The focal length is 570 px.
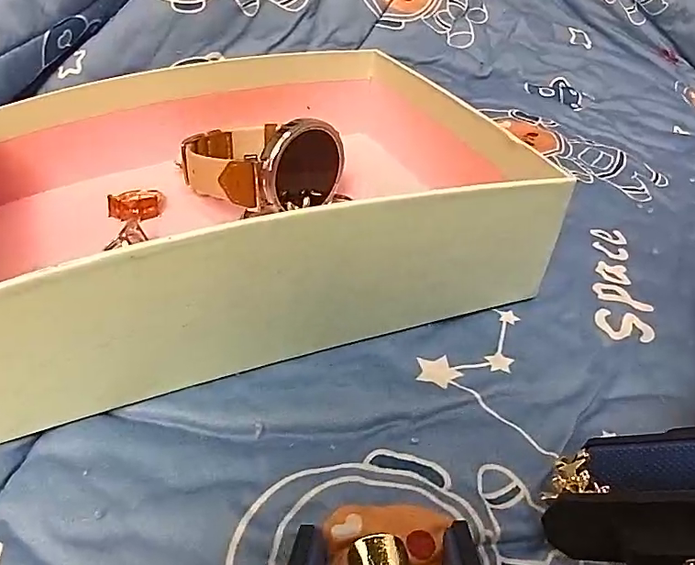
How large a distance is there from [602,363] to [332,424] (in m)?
0.092

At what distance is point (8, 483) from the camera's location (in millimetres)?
121

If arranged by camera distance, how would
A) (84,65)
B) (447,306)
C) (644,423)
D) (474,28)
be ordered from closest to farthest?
1. (644,423)
2. (447,306)
3. (84,65)
4. (474,28)

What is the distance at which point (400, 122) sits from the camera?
26.2 cm

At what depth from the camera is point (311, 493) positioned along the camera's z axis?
12.6cm

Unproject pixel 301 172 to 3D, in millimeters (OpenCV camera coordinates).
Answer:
(-18, -42, 211)

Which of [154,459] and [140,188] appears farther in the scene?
[140,188]

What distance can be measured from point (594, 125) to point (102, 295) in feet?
1.082

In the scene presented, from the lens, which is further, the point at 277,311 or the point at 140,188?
the point at 140,188

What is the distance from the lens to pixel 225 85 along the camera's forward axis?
251 millimetres

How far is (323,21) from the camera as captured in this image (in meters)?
0.360

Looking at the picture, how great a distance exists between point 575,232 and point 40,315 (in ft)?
0.673

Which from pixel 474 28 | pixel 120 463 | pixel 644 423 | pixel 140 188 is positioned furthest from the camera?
pixel 474 28

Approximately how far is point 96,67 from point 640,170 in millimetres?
330

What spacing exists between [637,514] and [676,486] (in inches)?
1.02

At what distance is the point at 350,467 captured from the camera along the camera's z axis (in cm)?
13.3

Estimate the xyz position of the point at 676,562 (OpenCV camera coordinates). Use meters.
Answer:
(0.064, 0.052, 0.085)

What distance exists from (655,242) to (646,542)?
17.6 centimetres

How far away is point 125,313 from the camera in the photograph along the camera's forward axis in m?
0.128

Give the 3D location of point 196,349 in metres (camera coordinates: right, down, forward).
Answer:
(-0.040, 0.017, 0.145)

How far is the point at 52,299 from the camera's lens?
117 millimetres

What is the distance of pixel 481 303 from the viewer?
184 mm

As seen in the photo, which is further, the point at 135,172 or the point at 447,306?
the point at 135,172
